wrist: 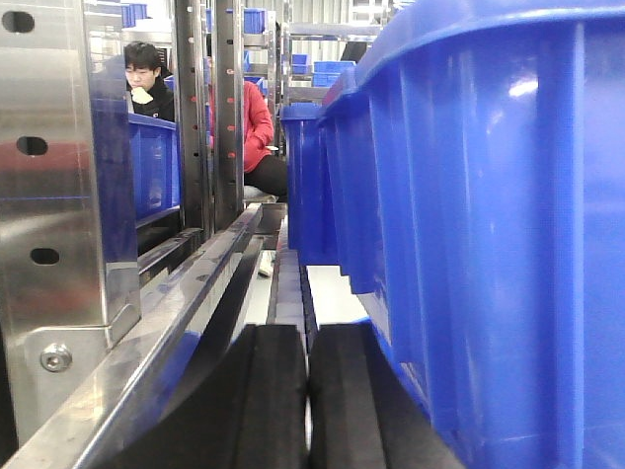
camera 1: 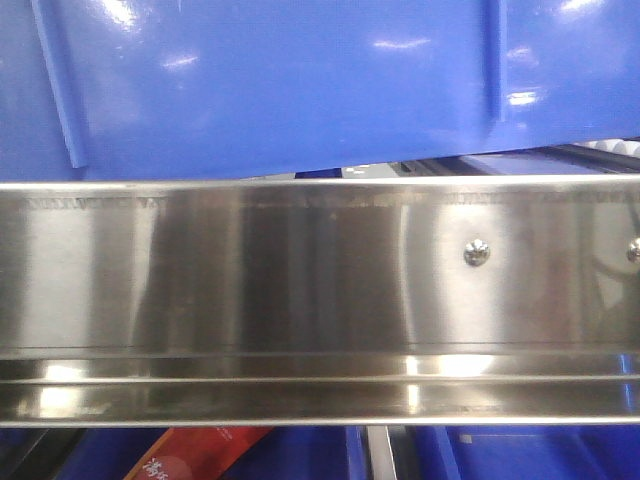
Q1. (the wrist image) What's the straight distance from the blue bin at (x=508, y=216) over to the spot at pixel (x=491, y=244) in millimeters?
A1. 10 millimeters

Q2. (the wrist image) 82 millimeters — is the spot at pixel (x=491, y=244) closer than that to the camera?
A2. No

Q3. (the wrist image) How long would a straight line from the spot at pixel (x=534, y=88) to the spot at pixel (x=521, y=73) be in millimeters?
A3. 6 millimeters

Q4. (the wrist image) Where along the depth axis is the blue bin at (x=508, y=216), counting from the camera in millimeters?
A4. 154 millimeters

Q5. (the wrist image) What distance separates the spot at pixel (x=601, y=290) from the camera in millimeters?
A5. 161 millimeters

